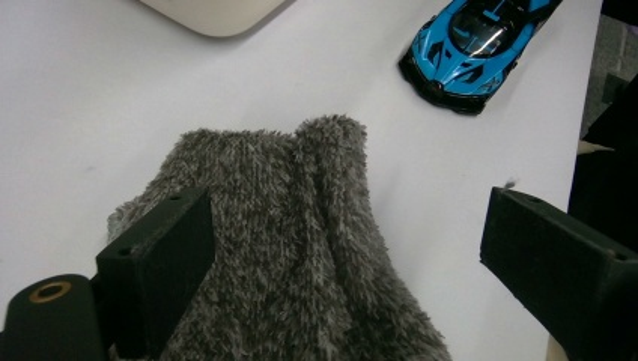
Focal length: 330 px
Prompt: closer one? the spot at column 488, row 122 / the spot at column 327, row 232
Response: spot at column 327, row 232

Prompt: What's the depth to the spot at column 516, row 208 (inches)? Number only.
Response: 3.3

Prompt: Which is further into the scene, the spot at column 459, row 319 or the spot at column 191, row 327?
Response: spot at column 459, row 319

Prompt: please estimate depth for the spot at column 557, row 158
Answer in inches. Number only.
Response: 8.5

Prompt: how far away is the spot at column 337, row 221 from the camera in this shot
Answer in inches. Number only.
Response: 5.3

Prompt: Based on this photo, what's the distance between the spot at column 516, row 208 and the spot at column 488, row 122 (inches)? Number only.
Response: 6.3

